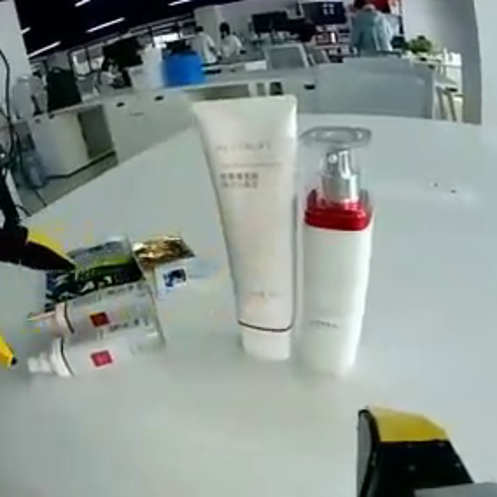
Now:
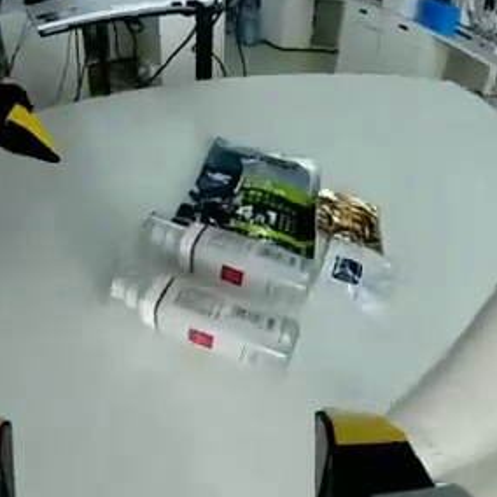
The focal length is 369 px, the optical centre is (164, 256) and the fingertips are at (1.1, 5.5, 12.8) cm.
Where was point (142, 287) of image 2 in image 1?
[47, 351]
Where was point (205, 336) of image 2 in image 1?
[103, 354]
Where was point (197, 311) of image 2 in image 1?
[88, 341]
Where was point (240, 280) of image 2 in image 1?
[106, 319]
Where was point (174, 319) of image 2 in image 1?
[77, 354]
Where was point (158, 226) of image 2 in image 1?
[36, 320]
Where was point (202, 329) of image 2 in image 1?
[98, 350]
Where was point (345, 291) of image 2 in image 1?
[180, 288]
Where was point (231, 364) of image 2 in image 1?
[131, 363]
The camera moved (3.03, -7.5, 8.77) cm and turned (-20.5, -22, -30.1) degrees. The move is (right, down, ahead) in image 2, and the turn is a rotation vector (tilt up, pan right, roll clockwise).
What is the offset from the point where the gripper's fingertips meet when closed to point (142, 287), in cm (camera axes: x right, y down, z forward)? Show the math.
Match in image 1: (47, 351)
Lens distortion: small
Without the rotation = (47, 351) rotated by (20.5, 22, 30.1) degrees = (192, 188)
Shift in y = 188 - 287 = -99 px
Pixels from centre = 188 - 256 = -68 px
Depth = (focal length * move down - pixels from centre * move ahead) / shift = (369 * (-7.5) - (-68) * 8.77) / (-99) = (-2767.5 - (-596.36)) / (-99) = -2171.14 / (-99) = 21.9 cm
Right of the camera = (x - centre x) * depth / focal length = (142 - 164) * 21.9 / 369 = -1.3 cm
Down from the camera = (y - centre y) * depth / focal length = (287 - 256) * 21.9 / 369 = 1.8 cm
From the fingertips = (right, down, depth) - fingertips = (-1.3, 1.8, 21.9) - (1.1, 5.5, 12.8) = (-2.4, -3.7, 9.1) cm
Between the fingers? no
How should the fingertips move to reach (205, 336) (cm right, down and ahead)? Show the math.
Match in image 1: (103, 354)
Lens distortion: small
Without the rotation = (103, 354) rotated by (20.5, 22, 30.1) degrees = (235, 218)
Shift in y = 218 - 336 = -118 px
Pixels from centre = 218 - 256 = -38 px
Depth = (focal length * move down - pixels from centre * move ahead) / shift = (369 * (-7.5) - (-38) * 8.77) / (-118) = (-2767.5 - (-333.26)) / (-118) = -2434.24 / (-118) = 20.6 cm
Right of the camera = (x - centre x) * depth / focal length = (205 - 164) * 20.6 / 369 = 2.3 cm
Down from the camera = (y - centre y) * depth / focal length = (336 - 256) * 20.6 / 369 = 4.5 cm
From the fingertips = (right, down, depth) - fingertips = (2.3, 4.5, 20.6) - (1.1, 5.5, 12.8) = (1.2, -1.0, 7.8) cm
Between the fingers? no
